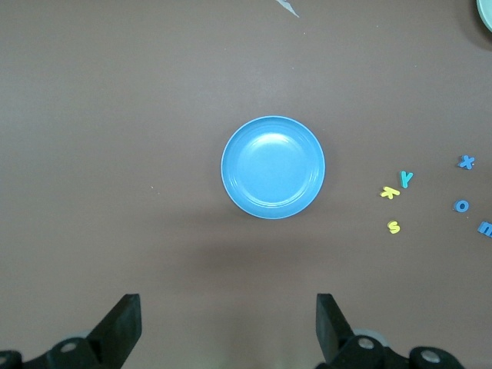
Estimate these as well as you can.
the blue plate at (272, 157) left-right relation to gripper: Right
the blue plate at (272, 157) approach depth from the fingertips: 0.427 m
